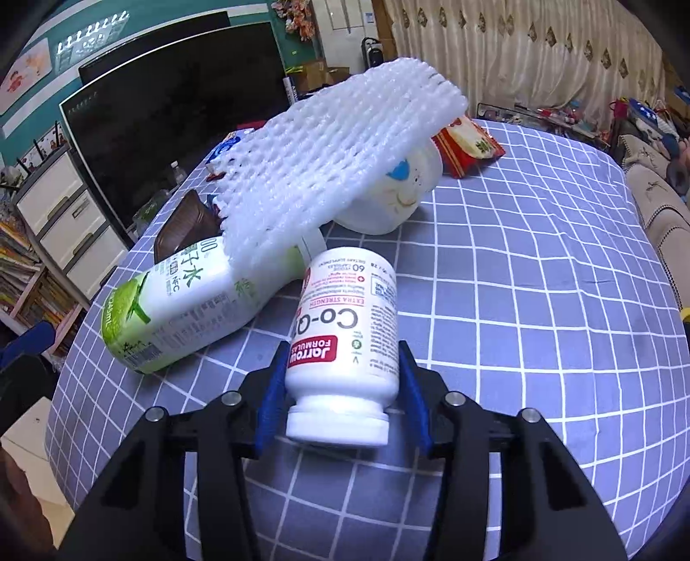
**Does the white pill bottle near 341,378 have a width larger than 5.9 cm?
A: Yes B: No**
B

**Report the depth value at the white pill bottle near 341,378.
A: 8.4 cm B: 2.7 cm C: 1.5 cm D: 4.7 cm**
A

